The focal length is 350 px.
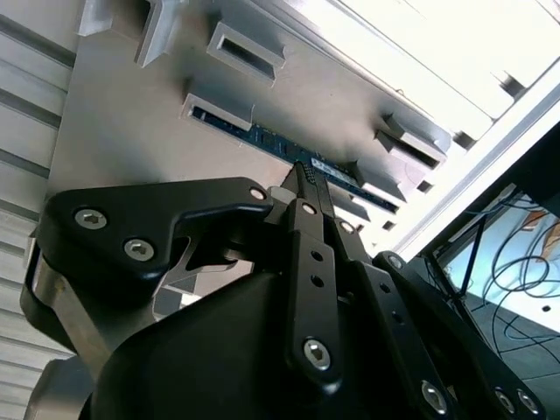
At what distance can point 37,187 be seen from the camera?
229 mm

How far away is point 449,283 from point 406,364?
1.22m

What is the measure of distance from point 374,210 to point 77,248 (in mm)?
205

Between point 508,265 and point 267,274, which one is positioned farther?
point 508,265

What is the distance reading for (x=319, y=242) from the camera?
104 mm

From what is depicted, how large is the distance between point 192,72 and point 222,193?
0.11 metres

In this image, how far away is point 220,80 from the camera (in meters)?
0.19

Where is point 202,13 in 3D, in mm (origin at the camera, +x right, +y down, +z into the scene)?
(-38, -97, 172)

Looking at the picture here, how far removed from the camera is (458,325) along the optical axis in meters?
0.10

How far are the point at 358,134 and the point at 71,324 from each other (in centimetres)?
18.1

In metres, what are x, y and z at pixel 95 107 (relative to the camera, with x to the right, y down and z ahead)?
(-0.104, -0.057, 0.195)

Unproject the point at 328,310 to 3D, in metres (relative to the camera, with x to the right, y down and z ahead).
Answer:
(0.011, 0.023, 0.078)

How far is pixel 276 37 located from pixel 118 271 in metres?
0.15

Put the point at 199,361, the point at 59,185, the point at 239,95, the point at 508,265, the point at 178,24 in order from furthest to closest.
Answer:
the point at 508,265 > the point at 59,185 > the point at 239,95 > the point at 178,24 > the point at 199,361

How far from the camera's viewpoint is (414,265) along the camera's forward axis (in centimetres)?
132.5

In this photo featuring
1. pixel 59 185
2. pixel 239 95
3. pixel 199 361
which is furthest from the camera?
pixel 59 185

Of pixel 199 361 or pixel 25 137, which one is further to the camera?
pixel 25 137

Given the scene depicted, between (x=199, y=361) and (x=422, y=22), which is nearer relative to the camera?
(x=199, y=361)

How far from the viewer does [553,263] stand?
132.0 cm

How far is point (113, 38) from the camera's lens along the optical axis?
0.578 ft

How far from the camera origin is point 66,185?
0.22 metres

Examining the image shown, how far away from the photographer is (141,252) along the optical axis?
0.08 m

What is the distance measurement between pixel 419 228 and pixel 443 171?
5.1 cm
